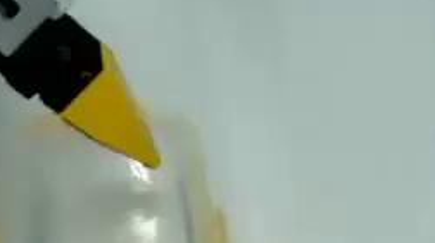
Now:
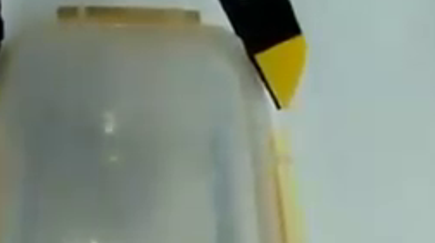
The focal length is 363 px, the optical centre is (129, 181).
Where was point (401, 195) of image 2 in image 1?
[369, 102]
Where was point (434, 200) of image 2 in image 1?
[404, 105]
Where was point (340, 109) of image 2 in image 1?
[304, 45]
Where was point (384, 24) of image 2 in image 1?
out of view
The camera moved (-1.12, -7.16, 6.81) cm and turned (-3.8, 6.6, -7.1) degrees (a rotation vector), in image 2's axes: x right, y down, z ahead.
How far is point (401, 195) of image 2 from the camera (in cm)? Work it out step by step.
In image 1: (369, 102)
Lens distortion: too large to triangulate
Depth ≈ 20.6 cm
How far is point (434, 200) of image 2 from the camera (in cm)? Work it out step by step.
In image 1: (404, 105)
Lens distortion: too large to triangulate
Depth ≈ 20.7 cm
